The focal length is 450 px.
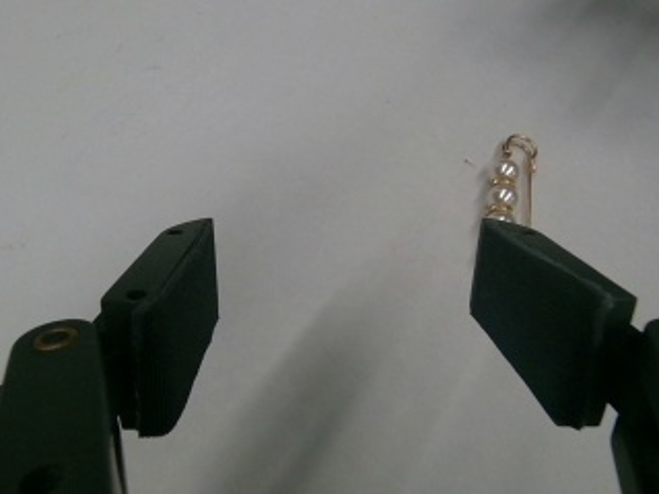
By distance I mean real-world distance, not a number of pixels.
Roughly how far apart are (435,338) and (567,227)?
77mm

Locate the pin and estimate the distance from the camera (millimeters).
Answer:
(509,186), 184 millimeters

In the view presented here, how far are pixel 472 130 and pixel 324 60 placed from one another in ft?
0.24

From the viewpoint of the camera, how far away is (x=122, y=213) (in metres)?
0.15

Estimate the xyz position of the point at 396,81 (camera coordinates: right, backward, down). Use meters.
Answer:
(0.030, -0.204, -0.076)

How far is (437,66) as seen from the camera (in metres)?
0.21

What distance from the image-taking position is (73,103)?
17.2cm

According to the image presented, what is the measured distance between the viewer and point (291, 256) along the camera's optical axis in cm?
15.5

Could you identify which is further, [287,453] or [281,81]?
[281,81]

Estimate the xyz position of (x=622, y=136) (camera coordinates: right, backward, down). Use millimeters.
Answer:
(136, -210, -51)

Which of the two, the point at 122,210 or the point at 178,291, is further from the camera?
the point at 122,210

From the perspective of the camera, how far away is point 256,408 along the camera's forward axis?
0.13 metres

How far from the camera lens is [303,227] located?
16.1 cm

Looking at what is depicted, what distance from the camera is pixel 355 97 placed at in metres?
0.20

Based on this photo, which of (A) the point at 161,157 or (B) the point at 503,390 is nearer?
(B) the point at 503,390

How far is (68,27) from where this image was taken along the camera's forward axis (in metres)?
0.19

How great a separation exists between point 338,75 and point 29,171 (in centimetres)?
13.0

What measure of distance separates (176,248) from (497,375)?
112 millimetres
